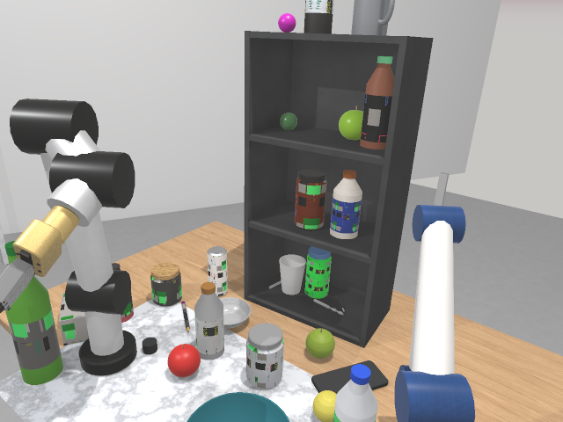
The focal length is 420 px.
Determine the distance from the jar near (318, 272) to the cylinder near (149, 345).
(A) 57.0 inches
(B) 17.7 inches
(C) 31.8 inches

(B) 17.7 inches

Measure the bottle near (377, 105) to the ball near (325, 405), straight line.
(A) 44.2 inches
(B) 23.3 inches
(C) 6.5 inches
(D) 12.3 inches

(B) 23.3 inches

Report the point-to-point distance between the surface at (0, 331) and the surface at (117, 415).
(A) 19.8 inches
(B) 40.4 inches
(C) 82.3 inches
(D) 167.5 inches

(C) 82.3 inches

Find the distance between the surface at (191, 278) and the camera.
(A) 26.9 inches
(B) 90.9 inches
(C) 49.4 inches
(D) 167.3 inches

(C) 49.4 inches

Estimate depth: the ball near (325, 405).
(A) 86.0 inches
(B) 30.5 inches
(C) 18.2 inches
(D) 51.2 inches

(B) 30.5 inches

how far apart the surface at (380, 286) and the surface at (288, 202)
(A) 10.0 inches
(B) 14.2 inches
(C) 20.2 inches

(B) 14.2 inches

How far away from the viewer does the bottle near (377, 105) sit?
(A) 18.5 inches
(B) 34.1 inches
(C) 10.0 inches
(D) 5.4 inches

(B) 34.1 inches

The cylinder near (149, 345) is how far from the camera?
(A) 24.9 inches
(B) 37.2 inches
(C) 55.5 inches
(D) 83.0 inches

(B) 37.2 inches

